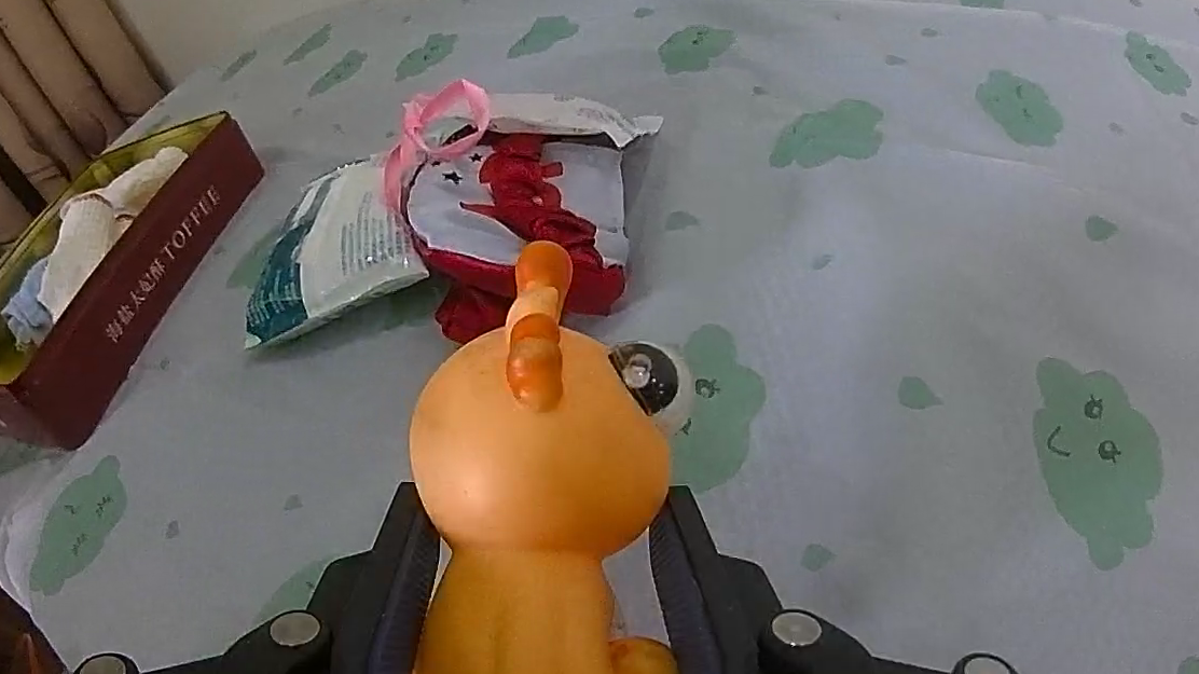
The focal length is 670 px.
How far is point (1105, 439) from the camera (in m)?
0.137
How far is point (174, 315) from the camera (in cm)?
32.5
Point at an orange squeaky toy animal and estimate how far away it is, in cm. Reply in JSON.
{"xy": [538, 528], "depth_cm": 9.2}
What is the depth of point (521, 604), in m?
0.089
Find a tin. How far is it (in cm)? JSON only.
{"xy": [118, 291], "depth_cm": 29.9}
